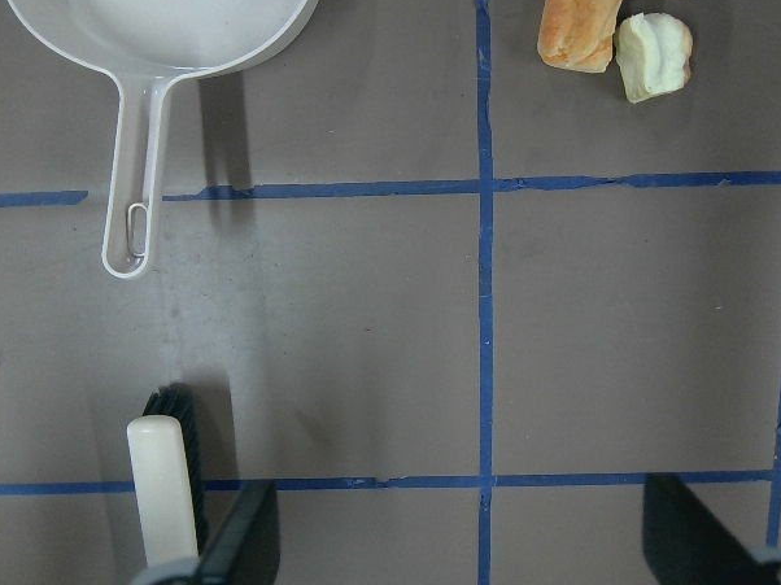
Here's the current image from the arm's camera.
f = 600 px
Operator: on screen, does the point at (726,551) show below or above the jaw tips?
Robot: Below.
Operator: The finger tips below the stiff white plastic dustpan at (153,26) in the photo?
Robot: Yes.
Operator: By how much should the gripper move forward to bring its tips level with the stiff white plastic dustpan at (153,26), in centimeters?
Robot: Roughly 30.0 cm.
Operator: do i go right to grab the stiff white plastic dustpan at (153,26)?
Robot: No.
